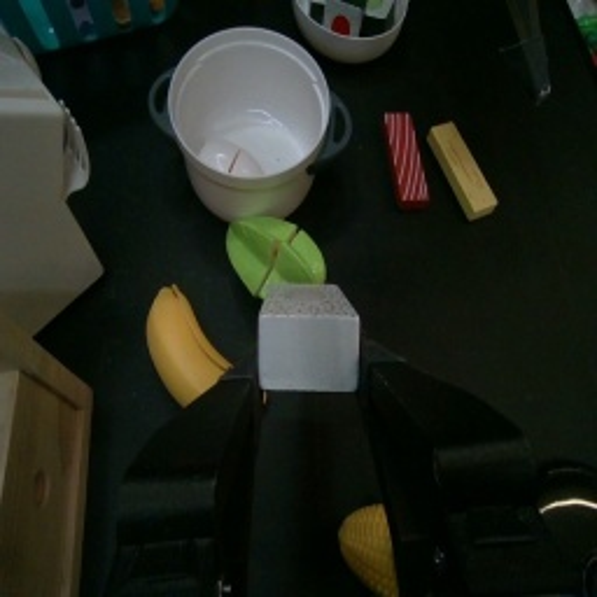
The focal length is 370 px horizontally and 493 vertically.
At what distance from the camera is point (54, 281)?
0.775ft

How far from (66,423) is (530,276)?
35.4 cm

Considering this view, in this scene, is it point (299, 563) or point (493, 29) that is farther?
point (493, 29)

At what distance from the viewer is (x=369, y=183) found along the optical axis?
0.327 metres

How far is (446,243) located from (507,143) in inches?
4.85

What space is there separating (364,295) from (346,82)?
0.590 ft

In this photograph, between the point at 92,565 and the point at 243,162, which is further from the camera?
the point at 243,162

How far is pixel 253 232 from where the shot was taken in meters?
0.251

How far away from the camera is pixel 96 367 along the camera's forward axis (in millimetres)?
250

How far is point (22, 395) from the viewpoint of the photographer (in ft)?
0.563

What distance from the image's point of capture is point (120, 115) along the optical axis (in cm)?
32.5

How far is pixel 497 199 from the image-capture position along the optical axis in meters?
0.334

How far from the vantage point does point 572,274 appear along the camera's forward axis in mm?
315

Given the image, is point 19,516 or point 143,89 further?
point 143,89

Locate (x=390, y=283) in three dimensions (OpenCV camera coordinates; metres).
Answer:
(0.073, -0.011, 0.295)

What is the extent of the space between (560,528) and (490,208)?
0.192m

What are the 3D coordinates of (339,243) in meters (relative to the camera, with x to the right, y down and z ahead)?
(0.033, -0.036, 0.303)

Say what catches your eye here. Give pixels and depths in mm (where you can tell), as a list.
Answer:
- white block (311, 336)
- white round pot (243, 117): 327 mm
